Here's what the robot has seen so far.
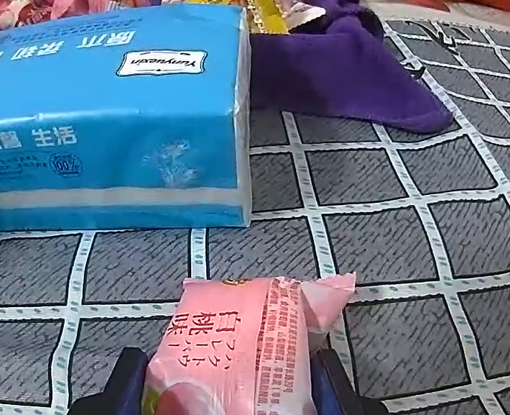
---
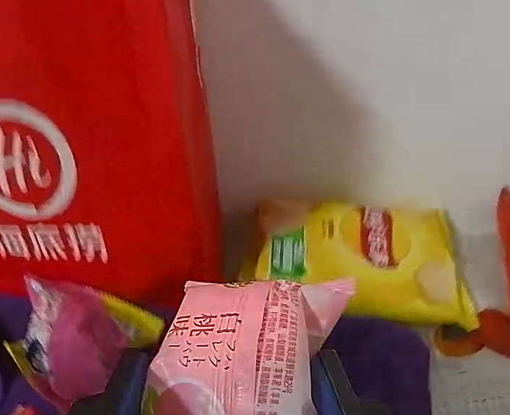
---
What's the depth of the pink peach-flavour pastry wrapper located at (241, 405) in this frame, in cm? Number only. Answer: 9.6
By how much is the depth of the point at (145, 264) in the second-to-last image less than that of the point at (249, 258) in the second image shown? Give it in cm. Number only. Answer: 18.9
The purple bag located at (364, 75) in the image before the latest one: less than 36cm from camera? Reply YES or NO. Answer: YES
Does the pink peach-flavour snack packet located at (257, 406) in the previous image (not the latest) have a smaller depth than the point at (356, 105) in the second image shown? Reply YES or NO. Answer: YES
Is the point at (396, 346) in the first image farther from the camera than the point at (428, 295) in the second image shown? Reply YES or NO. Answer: NO
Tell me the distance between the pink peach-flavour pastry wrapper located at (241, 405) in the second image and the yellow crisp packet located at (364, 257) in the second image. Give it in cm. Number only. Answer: 24.6
